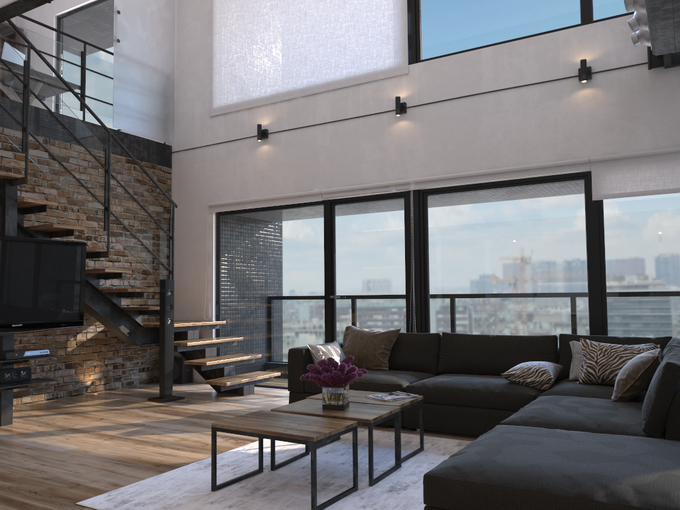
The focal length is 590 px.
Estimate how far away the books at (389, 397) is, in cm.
380.3
